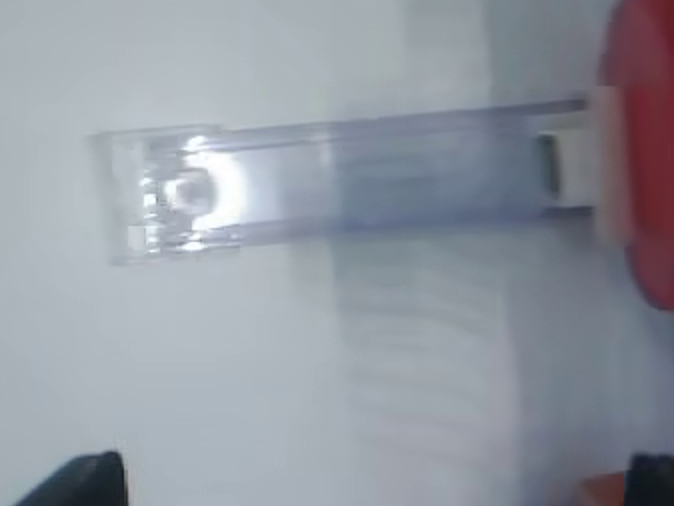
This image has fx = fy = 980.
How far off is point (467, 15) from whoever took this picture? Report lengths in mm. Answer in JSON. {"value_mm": 283}
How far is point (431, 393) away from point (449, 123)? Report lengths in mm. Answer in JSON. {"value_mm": 84}
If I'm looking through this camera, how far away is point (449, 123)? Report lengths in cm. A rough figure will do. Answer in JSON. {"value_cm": 29}
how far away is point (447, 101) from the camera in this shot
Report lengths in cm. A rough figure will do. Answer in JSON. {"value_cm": 29}
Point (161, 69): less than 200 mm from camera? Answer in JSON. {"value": false}
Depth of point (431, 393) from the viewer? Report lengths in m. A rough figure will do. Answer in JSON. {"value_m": 0.30}
